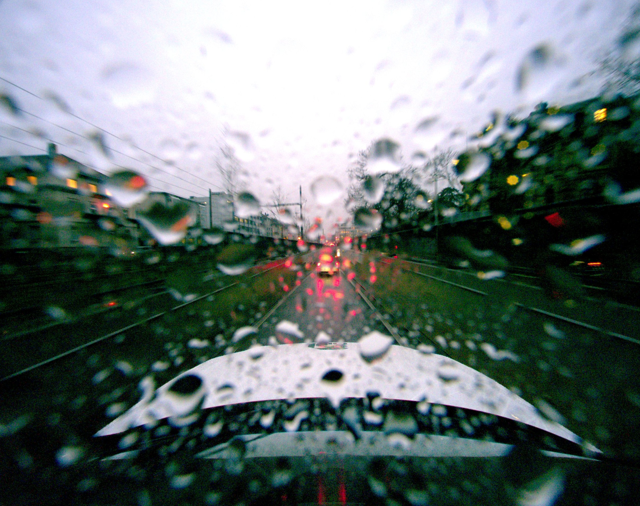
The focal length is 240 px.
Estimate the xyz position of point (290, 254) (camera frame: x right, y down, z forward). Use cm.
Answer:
(-223, 16, 1595)

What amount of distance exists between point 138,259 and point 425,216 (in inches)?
910

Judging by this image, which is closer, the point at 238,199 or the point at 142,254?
the point at 142,254

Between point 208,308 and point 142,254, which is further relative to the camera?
point 208,308

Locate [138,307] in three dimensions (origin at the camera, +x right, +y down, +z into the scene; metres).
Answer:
(-2.27, 0.67, 2.93)

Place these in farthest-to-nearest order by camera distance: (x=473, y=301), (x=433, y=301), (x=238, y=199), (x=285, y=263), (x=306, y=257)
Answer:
(x=306, y=257), (x=285, y=263), (x=238, y=199), (x=433, y=301), (x=473, y=301)

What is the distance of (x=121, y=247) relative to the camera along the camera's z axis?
2.97 meters

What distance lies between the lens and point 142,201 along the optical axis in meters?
53.3

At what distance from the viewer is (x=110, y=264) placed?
2839 mm

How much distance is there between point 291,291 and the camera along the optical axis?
9.55 m

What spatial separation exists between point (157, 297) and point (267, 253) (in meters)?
6.83

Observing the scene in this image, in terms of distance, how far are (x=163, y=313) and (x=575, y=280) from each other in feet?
32.3

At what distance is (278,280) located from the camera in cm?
1092

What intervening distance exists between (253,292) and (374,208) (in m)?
44.0

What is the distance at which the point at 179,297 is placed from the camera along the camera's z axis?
3.72 meters

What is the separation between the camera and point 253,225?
35.4 metres

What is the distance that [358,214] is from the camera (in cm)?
5781

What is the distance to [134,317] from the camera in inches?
113

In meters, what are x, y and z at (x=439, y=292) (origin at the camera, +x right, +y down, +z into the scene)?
(2.65, 0.93, 5.52)

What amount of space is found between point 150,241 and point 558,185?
51294mm

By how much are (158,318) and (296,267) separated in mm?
13314

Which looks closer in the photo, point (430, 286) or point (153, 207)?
point (430, 286)

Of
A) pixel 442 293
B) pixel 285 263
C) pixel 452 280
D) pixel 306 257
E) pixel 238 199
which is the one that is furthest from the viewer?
pixel 306 257
